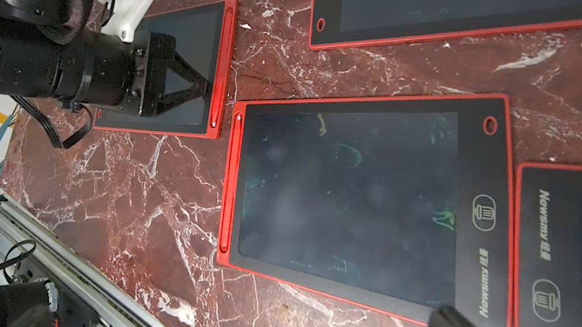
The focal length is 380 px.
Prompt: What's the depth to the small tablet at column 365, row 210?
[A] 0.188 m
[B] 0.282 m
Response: [B]

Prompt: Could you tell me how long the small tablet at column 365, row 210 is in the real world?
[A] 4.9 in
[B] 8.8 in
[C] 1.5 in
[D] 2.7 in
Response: [B]

